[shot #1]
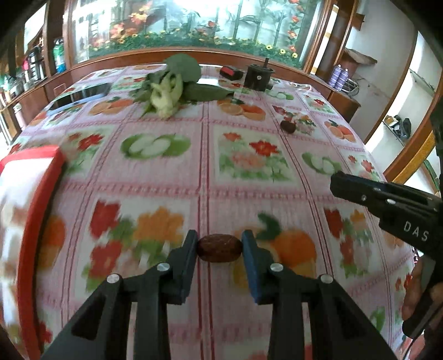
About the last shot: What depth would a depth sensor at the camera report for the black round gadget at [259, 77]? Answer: around 324 mm
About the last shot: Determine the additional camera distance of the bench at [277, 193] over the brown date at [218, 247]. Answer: around 68 mm
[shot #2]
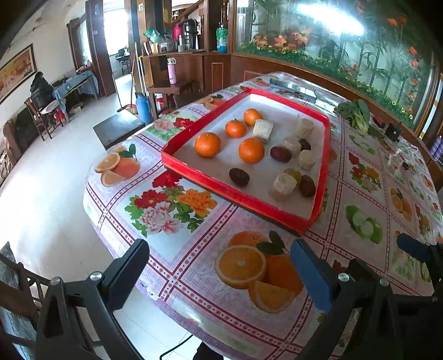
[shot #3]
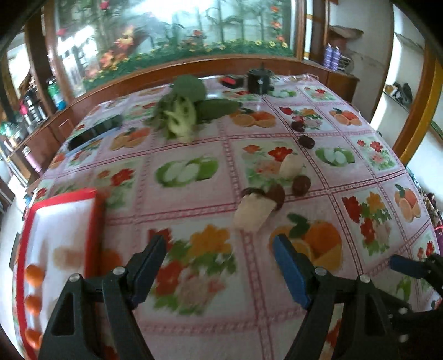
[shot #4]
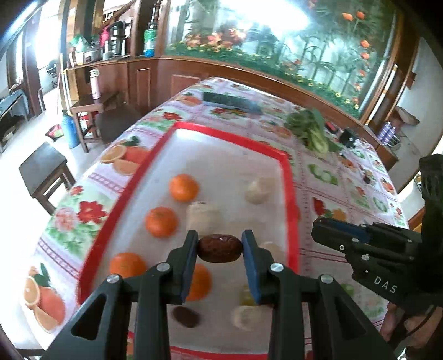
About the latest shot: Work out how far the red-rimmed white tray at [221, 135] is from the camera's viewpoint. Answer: around 275 mm
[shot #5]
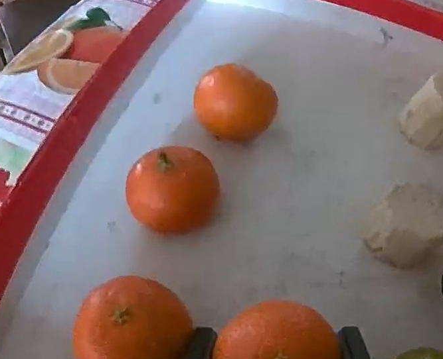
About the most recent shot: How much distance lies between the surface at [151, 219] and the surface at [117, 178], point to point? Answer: around 40 mm
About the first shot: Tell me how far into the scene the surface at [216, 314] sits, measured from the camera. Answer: around 100 mm
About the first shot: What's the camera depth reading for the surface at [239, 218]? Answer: around 149 mm
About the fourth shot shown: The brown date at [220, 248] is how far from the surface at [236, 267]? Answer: around 81 mm
